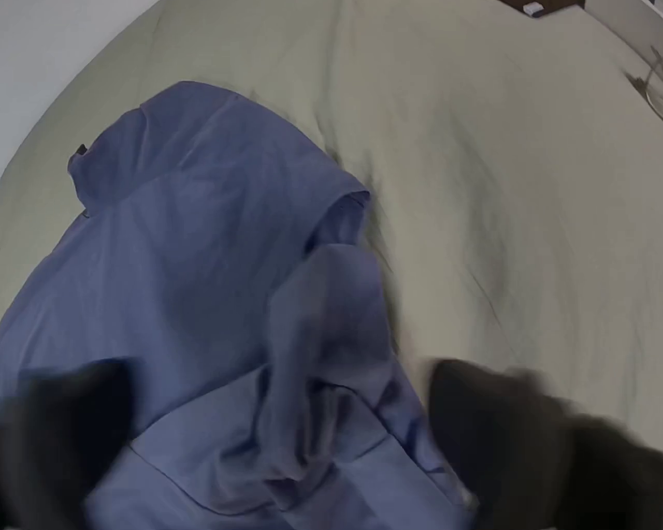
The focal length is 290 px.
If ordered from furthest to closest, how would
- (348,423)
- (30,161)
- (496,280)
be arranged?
(30,161) > (496,280) > (348,423)

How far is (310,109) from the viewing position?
0.203 metres

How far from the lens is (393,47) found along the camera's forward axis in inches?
7.89

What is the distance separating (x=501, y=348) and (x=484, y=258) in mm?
49

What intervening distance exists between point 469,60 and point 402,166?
0.120m

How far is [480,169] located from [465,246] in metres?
0.051

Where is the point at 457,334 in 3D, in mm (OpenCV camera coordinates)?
(67, 37, 145)

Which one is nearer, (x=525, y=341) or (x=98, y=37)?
(x=525, y=341)

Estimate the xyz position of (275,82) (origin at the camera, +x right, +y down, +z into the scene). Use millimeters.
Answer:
(-44, -160, 221)

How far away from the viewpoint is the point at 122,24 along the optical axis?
454mm

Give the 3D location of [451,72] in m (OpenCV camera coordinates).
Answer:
(0.099, -0.141, 0.182)

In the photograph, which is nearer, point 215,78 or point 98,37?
point 215,78

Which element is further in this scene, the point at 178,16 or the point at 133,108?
the point at 178,16

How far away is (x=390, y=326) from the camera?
15.5cm

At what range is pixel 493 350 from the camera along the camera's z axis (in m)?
0.139

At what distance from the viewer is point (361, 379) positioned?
0.124 m

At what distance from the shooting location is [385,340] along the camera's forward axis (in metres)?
0.137

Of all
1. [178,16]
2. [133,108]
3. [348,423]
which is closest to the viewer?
[348,423]

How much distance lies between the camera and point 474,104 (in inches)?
6.78

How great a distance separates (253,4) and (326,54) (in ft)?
0.660

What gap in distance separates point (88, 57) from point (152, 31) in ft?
1.189

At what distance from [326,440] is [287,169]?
0.144 m

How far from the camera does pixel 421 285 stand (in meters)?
0.156
